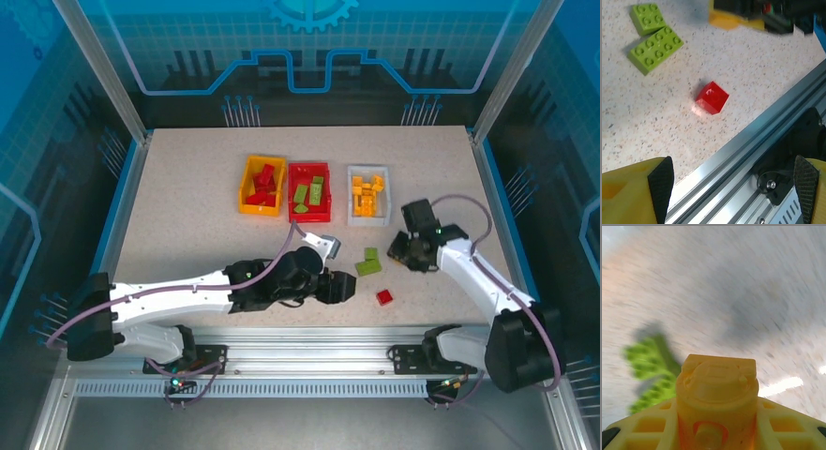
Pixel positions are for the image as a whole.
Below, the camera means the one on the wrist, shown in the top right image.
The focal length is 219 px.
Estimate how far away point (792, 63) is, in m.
0.444
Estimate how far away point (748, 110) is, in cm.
34.6
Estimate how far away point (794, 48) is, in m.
0.461
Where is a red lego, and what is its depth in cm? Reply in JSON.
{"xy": [712, 97], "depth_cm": 28.5}
